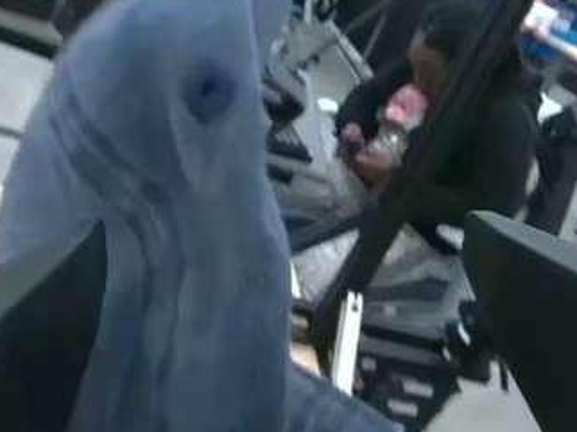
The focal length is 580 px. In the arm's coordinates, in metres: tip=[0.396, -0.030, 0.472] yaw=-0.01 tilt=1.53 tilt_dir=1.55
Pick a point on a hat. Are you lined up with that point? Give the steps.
Hat: pixel (183, 164)
Going straight down, the gripper lands at: (276, 239)
Error right in the picture ≈ -0.021 m
Error up in the picture ≈ 0.004 m
Picture right, in the arm's axes = (cos(yaw), sin(yaw)) = (cos(-0.01), sin(-0.01)) = (1.000, -0.010)
Picture up, in the arm's axes = (-sin(yaw), cos(yaw)) = (0.010, 1.000)
Move = error right · picture right + error up · picture up = -0.021 · (1.000, -0.010) + 0.004 · (0.010, 1.000) = (-0.021, 0.004) m
New position = tip + move = (0.396, -0.030) + (-0.021, 0.004) = (0.375, -0.026) m
Distance to move = √((-0.021)² + 0.004²) = 0.021 m
Lined up (within 0.02 m)? 0.021 ≥ 0.02, so no
